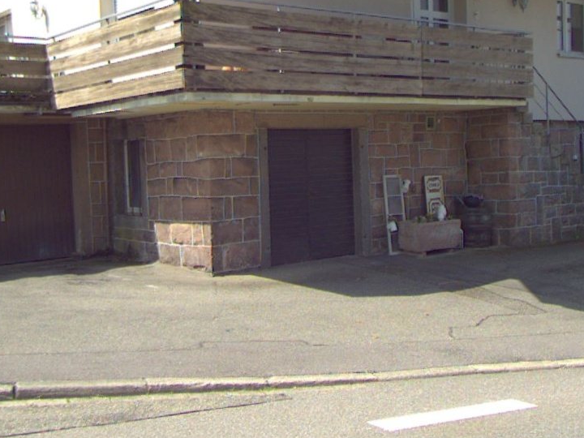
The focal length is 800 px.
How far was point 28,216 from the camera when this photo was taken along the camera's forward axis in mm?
12628

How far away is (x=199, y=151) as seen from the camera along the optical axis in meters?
11.1

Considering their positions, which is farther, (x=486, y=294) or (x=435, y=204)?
(x=435, y=204)

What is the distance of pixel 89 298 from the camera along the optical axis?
29.3 ft

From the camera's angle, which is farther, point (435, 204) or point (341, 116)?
point (435, 204)

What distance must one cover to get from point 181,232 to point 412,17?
4.60 m

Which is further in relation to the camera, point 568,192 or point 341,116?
point 568,192

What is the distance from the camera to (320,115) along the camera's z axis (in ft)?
41.0

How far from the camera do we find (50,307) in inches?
332

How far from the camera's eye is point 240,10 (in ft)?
32.0

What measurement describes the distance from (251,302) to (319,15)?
3936mm

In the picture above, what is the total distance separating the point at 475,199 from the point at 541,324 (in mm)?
5585

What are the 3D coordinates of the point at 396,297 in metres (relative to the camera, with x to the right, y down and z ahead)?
(1.24, 0.90, 9.76)

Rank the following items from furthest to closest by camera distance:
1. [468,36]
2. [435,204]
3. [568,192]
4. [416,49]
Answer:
1. [568,192]
2. [435,204]
3. [468,36]
4. [416,49]

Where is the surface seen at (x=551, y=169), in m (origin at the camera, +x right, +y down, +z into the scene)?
(4.80, -0.90, 15.28)

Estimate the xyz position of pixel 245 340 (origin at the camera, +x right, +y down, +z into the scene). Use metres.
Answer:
(-0.44, 1.08, 7.41)

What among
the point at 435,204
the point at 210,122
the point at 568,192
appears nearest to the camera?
the point at 210,122

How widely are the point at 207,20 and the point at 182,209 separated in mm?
2592

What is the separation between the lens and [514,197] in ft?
47.7

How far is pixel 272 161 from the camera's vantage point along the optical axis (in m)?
12.1

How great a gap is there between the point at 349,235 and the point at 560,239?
4087 mm

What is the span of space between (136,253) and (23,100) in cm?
285

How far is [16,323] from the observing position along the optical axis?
24.4ft
